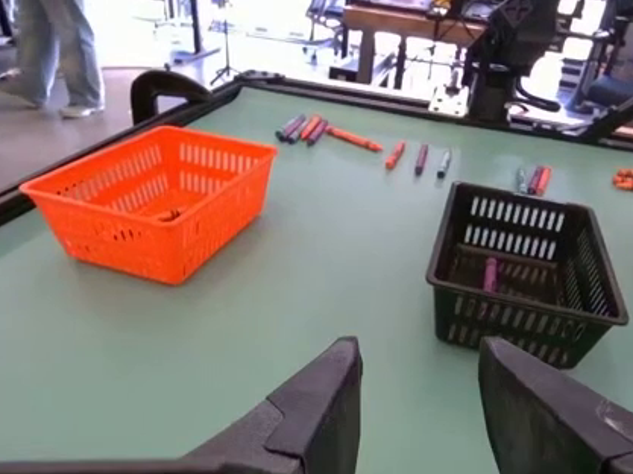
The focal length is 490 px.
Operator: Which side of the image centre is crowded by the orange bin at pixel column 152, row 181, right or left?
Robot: Left
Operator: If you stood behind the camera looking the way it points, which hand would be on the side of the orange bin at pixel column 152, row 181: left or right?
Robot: Left
